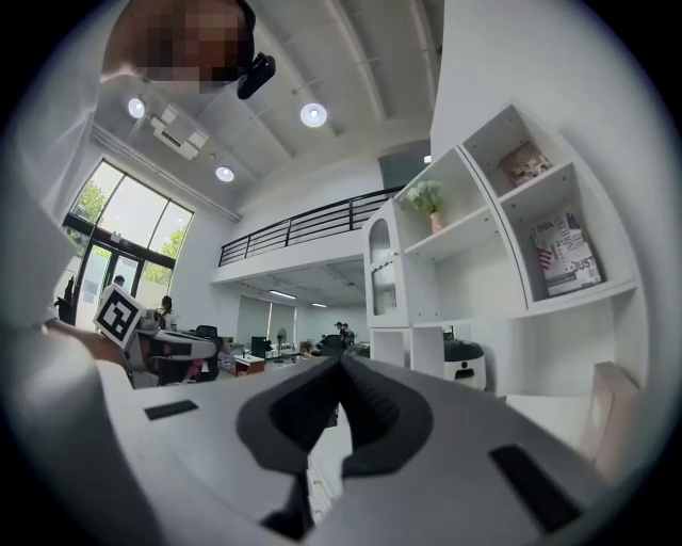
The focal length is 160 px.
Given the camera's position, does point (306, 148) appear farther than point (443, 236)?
Yes

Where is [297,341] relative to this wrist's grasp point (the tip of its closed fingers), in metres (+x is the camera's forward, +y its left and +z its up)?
(6.565, 1.943, -2.918)

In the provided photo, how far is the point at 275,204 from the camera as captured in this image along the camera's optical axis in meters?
4.069

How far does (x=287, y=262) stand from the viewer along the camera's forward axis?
3060 millimetres

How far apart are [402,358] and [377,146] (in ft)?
14.189

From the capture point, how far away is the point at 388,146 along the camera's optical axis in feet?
10.140

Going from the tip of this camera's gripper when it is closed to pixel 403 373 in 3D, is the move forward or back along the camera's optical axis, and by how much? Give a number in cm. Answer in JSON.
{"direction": "back", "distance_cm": 3.1}

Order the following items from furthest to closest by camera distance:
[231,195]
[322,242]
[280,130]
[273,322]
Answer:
[273,322] > [231,195] > [280,130] > [322,242]

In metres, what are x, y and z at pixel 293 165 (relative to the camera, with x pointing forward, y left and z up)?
(4.140, 1.440, 3.256)

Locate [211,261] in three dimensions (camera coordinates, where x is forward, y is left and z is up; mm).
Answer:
(4179, 4057, 406)

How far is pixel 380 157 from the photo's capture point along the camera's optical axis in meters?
3.319

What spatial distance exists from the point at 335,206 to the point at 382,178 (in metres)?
1.199

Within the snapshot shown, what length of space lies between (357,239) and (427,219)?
175.0 centimetres

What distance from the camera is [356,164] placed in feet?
11.092

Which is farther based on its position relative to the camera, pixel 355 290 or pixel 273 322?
pixel 273 322

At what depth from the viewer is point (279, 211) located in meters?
3.916

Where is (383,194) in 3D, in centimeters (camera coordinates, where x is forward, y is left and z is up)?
(287.5, -80.2, 156.1)

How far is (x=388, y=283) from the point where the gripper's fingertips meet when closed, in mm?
680

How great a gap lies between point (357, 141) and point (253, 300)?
622.7cm

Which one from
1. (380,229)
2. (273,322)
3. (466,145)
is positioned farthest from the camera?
(273,322)

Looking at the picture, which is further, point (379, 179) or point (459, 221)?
point (379, 179)

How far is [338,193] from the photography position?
3353 millimetres

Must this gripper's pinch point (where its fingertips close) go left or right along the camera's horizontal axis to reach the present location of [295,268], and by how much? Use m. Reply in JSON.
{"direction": "left", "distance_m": 0.904}

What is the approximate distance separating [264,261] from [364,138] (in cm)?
398.4

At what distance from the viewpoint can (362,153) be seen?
11.042 feet

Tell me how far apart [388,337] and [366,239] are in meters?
0.593

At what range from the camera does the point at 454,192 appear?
659 millimetres
